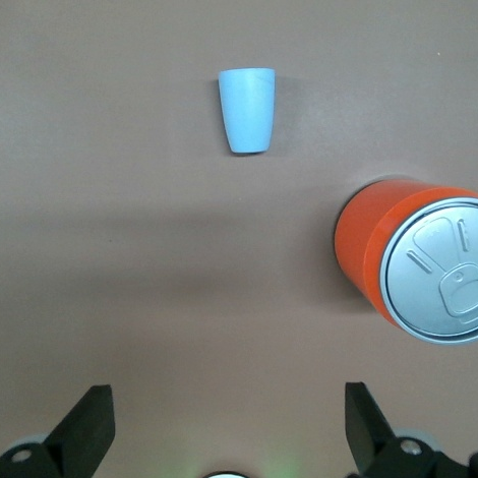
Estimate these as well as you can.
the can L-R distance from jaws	0.203 m to the right
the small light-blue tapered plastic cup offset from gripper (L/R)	0.004 m to the right
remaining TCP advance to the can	0.254 m
